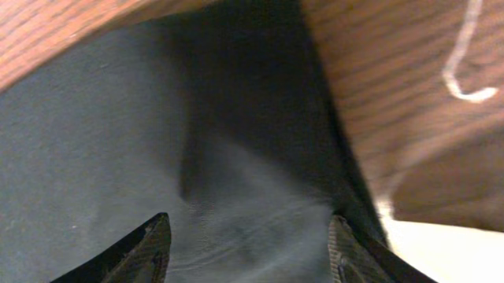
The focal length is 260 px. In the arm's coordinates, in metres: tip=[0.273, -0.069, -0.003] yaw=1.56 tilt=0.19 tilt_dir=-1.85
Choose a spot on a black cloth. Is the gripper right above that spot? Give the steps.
Black cloth: pixel (235, 157)
Going straight down, the gripper lands at: (254, 215)
Offset right in the picture ≈ -0.007 m
Offset up in the picture ≈ 0.026 m
Picture right, in the arm's axes = (cos(yaw), sin(yaw)) = (cos(1.56), sin(1.56)) = (0.011, 1.000)
Picture up, in the arm's axes = (-sin(yaw), cos(yaw)) = (-1.000, 0.011)
Move = offset right × picture right + offset up × picture up = -0.007 × (0.011, 1.000) + 0.026 × (-1.000, 0.011) = (-0.026, -0.007) m
Target = tip + move = (0.273, -0.069) + (-0.026, -0.007) = (0.247, -0.076) m
Length of the move = √((-0.026)² + (-0.007)²) = 0.027 m
Lined up (within 0.02 m)? 0.027 ≥ 0.02, so no
